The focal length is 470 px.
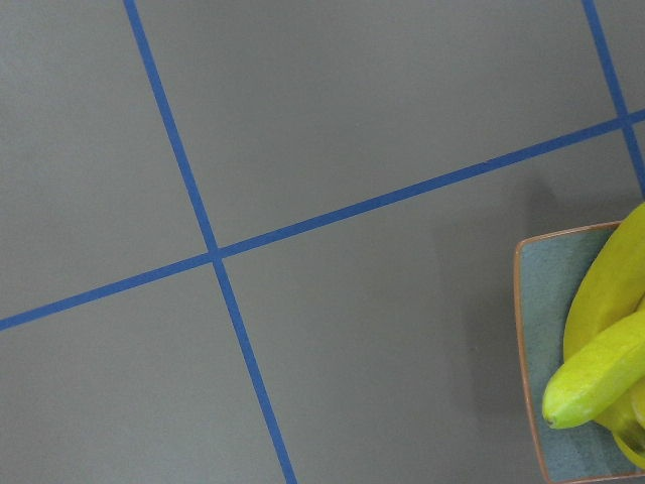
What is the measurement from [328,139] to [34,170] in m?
0.285

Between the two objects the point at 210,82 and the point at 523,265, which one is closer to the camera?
the point at 523,265

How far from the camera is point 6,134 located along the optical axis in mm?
451

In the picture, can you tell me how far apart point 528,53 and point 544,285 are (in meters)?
0.224

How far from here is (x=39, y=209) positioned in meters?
0.453

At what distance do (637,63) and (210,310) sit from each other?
0.461m

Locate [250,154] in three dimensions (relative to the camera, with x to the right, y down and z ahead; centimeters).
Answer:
(-6.8, -8.5, 44.4)

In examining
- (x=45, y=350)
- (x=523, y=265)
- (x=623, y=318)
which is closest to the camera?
(x=623, y=318)

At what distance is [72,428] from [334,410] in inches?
10.27

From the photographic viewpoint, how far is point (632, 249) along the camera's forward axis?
0.321 m

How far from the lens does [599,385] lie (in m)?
0.290

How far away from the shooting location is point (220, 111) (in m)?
0.443

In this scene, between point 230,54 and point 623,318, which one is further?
point 230,54

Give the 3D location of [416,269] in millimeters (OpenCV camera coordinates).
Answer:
(89, 24, 444)

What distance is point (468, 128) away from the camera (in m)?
0.436

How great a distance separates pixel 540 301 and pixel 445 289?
10.4cm

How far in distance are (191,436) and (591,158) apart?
1.521 feet

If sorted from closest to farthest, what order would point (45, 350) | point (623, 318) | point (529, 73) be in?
point (623, 318) < point (529, 73) < point (45, 350)

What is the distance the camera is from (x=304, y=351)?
0.451 m

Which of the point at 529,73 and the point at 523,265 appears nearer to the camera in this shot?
the point at 523,265

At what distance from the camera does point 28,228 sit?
454 mm

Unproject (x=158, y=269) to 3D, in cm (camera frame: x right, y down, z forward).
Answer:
(-15.8, 2.5, 45.2)

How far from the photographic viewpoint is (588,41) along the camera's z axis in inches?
16.90
